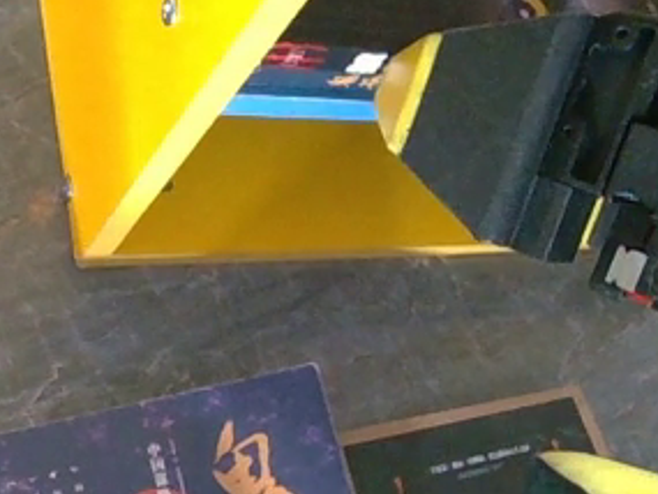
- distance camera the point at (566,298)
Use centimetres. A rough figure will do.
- about 53 cm
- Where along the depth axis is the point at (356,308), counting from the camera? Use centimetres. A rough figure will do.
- about 45 cm
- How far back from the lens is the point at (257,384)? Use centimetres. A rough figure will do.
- about 38 cm
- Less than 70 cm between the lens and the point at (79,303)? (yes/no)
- yes
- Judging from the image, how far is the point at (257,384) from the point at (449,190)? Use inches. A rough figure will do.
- about 6 in
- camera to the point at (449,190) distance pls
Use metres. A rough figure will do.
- about 0.24 m
